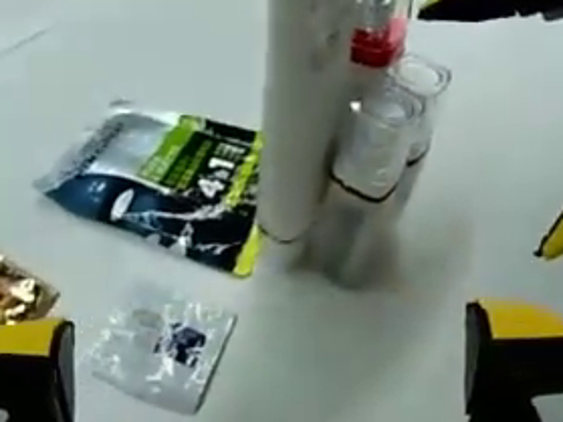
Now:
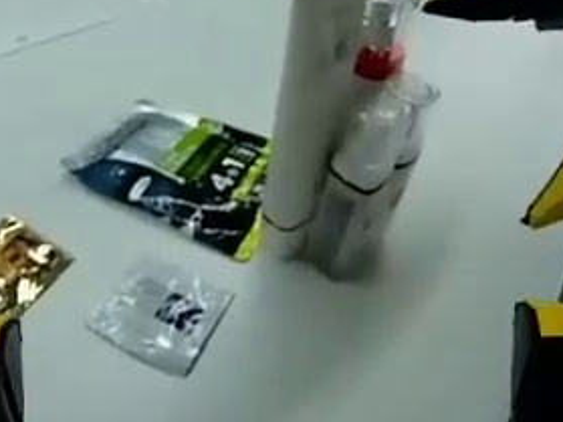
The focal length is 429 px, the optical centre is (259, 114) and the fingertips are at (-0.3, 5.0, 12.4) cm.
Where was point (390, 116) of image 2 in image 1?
[398, 114]
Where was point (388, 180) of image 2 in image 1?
[398, 183]
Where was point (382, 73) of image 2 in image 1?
[382, 58]
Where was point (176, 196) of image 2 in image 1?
[163, 209]
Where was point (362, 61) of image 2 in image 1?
[358, 46]
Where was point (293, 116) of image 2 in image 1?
[285, 116]
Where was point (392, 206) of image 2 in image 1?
[402, 204]
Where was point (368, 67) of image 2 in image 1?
[365, 53]
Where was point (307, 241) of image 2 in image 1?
[311, 248]
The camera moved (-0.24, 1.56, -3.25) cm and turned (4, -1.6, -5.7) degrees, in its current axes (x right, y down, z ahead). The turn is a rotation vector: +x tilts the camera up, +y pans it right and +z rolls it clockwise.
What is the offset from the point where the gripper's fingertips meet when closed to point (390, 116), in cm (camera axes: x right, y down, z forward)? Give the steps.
Match in image 1: (398, 114)
Lens distortion: small
With the camera's turn undone = (398, 114) rotated by (-4, 1.6, 5.7) degrees = (410, 159)
Parallax in y = 159 − 116 = 43 px
Pixels from centre = 159 − 114 = 45 px
Depth = (focal length × move down − pixels from centre × move ahead) ÷ parallax = (429 × 1.56 − 45 × (-3.25)) ÷ 43 = (669.24 − (-146.25)) ÷ 43 = 815.49 ÷ 43 = 19.0 cm
Right of the camera ≈ 6.0 cm
Down from the camera ≈ 0.1 cm
From the fingertips = (right, down, depth) − fingertips = (6.0, 0.1, 19.0) − (-0.3, 5.0, 12.4) = (6.3, -4.9, 6.6) cm
Between the fingers? no
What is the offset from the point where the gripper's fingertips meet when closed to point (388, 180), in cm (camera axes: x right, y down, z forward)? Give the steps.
Match in image 1: (398, 183)
Lens distortion: small
With the camera's turn undone = (398, 183) rotated by (-4, 1.6, 5.7) degrees = (404, 229)
Parallax in y = 229 − 180 = 49 px
Pixels from centre = 229 − 114 = 115 px
Depth = (focal length × move down − pixels from centre × move ahead) ÷ parallax = (429 × 1.56 − 115 × (-3.25)) ÷ 49 = (669.24 − (-373.75)) ÷ 49 = 1042.99 ÷ 49 = 21.3 cm
Right of the camera ≈ 6.7 cm
Down from the camera ≈ 3.4 cm
From the fingertips = (right, down, depth) − fingertips = (6.7, 3.4, 21.3) − (-0.3, 5.0, 12.4) = (7.0, -1.6, 8.9) cm
Between the fingers? no
